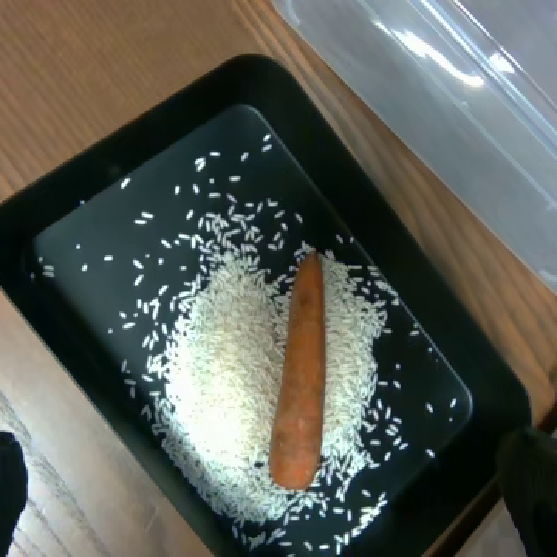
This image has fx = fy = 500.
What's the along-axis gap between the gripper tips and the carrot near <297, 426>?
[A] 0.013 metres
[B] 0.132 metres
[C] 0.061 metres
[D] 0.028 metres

[B] 0.132 metres

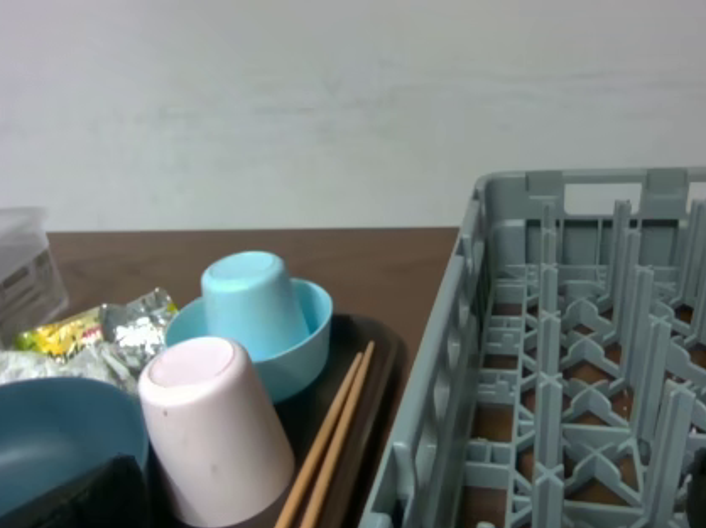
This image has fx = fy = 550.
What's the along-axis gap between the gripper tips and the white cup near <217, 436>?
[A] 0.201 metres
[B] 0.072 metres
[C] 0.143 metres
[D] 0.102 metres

[C] 0.143 metres

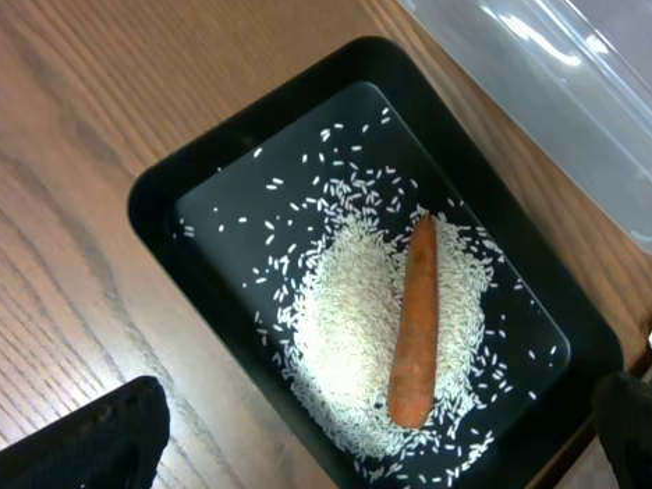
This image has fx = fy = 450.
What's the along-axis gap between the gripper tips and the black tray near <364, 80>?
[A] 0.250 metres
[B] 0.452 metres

[A] 0.250 metres

